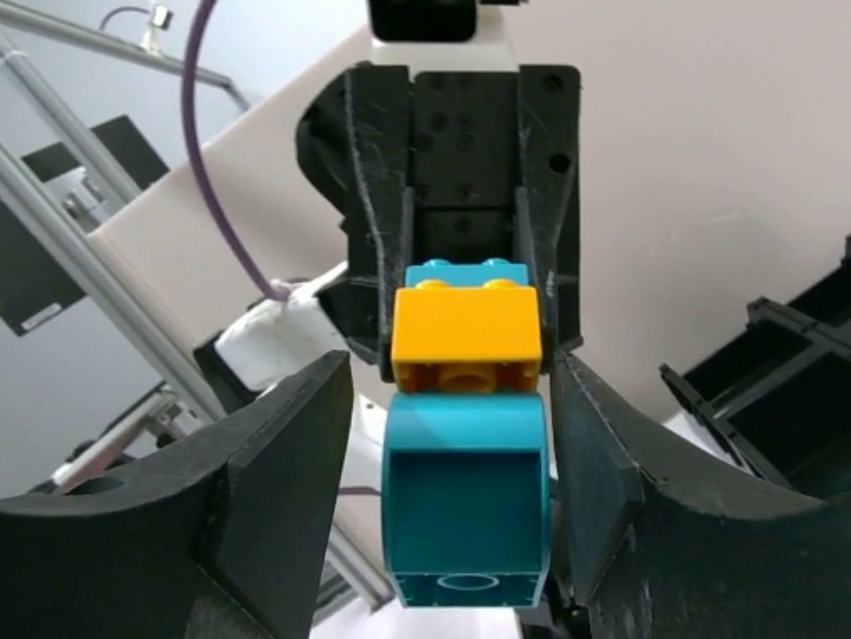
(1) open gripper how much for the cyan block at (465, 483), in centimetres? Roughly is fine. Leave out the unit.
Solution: 3
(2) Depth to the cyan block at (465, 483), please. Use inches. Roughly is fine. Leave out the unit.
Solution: 5
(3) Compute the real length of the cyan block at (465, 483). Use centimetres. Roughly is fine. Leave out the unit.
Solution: 5
